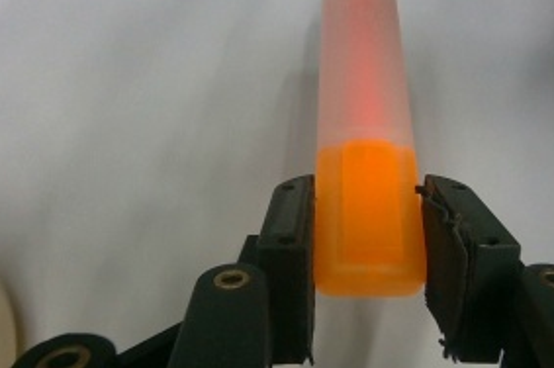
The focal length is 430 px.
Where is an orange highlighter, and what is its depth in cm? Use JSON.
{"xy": [370, 257], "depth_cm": 8.1}
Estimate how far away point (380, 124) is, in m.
0.096
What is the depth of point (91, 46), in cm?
18.7
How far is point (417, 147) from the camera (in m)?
0.163
